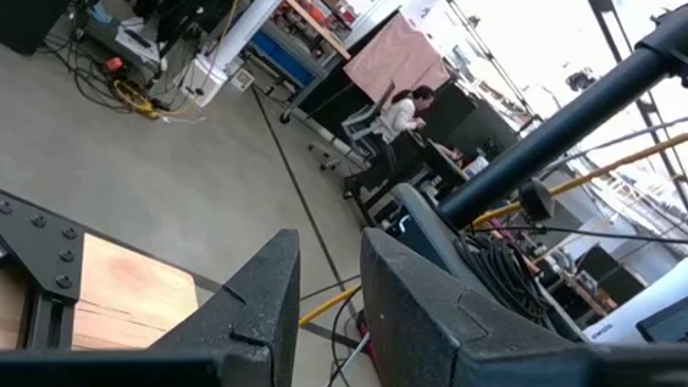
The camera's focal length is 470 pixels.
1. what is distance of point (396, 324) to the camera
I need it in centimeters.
It's 8.7 cm away.
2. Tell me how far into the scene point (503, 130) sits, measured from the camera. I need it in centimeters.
I'd say 386.1 cm.
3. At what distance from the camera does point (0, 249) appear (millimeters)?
Roughly 232 mm from the viewpoint.
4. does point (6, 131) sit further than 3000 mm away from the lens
No.
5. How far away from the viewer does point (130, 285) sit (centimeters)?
30.8 cm or so.
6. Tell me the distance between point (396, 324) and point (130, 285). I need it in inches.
Roughly 10.8 in in a straight line.
